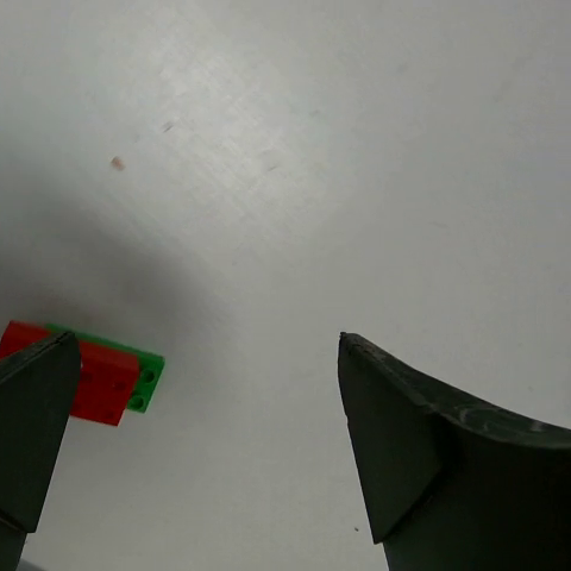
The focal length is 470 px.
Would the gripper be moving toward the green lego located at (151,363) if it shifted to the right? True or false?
false
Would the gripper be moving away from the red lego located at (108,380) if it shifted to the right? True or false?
true
